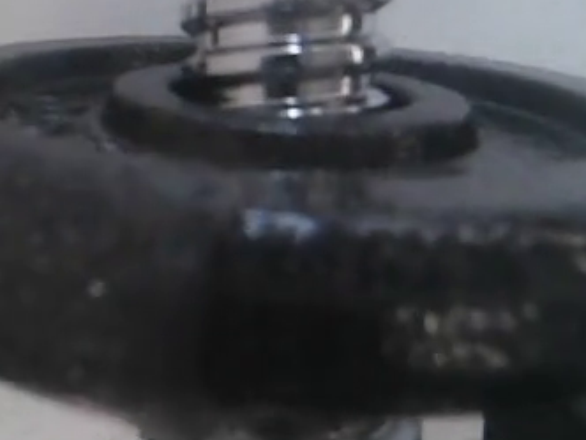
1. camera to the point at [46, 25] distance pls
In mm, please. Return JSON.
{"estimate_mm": 135}
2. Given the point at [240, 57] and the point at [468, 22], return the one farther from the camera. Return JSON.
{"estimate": "point at [468, 22]"}
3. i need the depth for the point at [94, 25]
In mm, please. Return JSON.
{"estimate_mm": 136}
